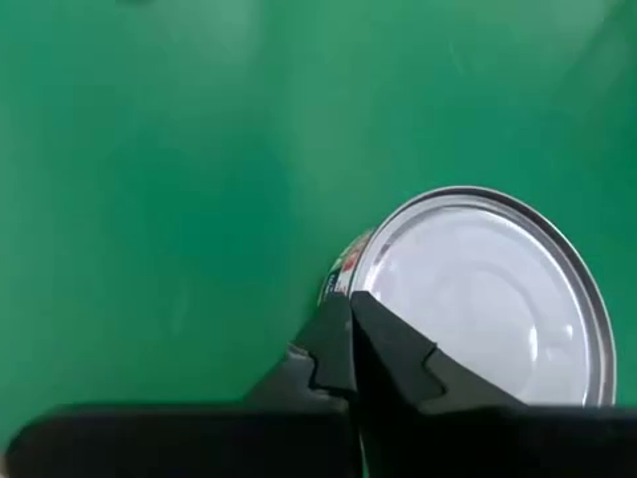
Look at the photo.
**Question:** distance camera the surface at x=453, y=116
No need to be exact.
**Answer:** Around 196 mm.

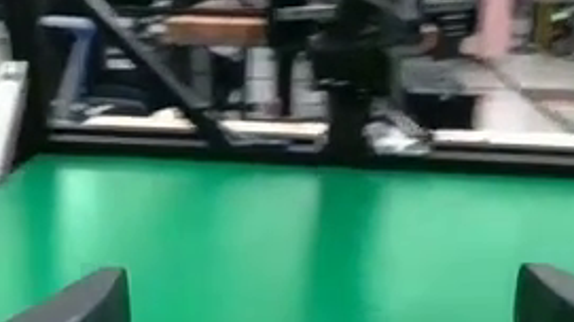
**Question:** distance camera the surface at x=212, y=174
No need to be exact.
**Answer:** Around 704 mm.

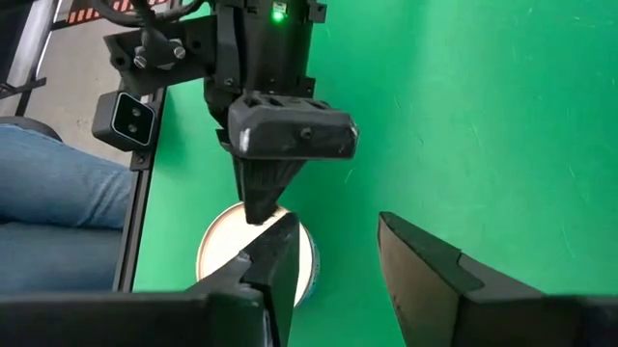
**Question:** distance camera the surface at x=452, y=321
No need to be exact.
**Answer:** Around 61 mm.

